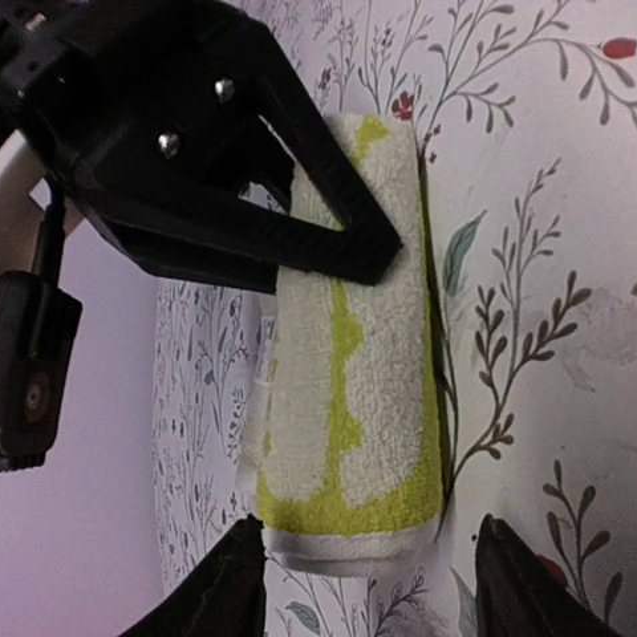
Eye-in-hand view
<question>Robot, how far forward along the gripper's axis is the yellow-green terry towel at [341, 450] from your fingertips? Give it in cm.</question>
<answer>Approximately 1.7 cm.</answer>
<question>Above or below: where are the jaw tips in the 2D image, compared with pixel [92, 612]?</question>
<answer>Above.</answer>
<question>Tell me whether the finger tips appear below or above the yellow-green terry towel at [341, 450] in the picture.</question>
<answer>Below.</answer>
